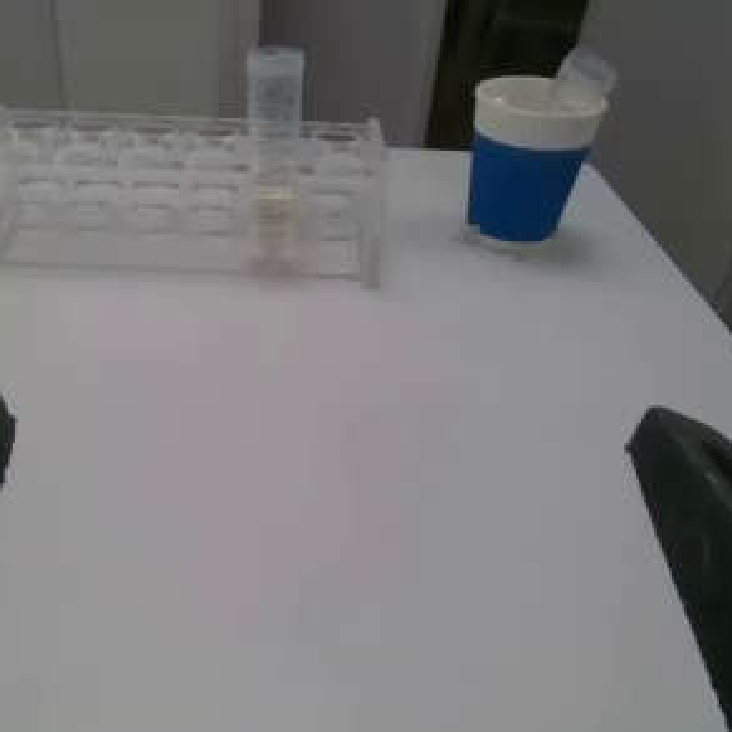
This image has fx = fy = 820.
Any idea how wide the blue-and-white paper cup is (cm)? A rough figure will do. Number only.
6
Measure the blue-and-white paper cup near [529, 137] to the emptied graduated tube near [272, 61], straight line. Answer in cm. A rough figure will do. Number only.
16
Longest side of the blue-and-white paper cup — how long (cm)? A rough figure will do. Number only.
10
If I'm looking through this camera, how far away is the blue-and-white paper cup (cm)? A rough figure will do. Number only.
48
